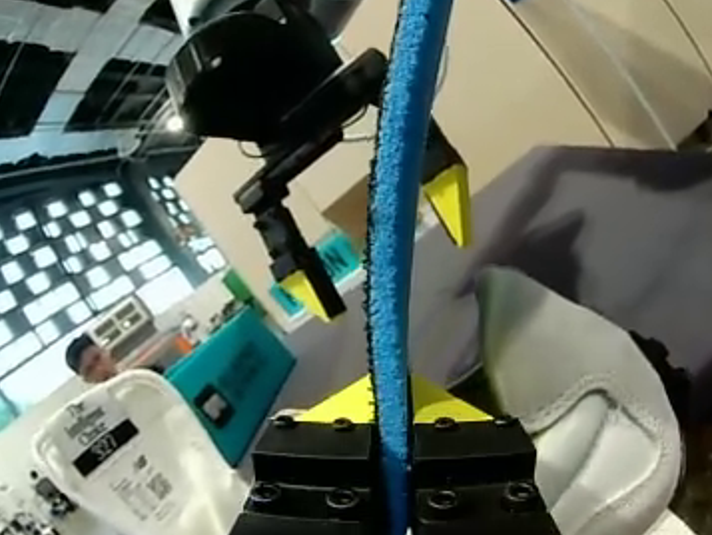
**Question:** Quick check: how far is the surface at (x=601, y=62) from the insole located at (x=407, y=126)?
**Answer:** 220.3 centimeters

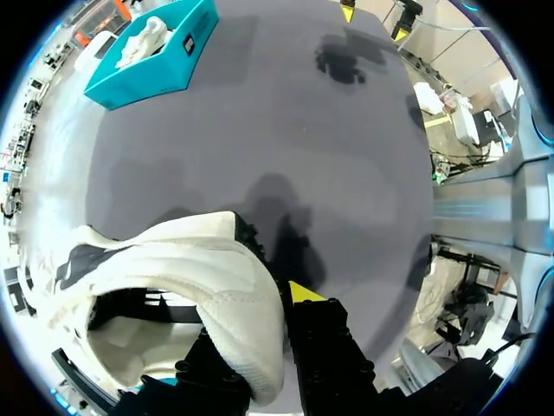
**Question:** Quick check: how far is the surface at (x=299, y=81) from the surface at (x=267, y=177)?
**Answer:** 24.2 centimeters

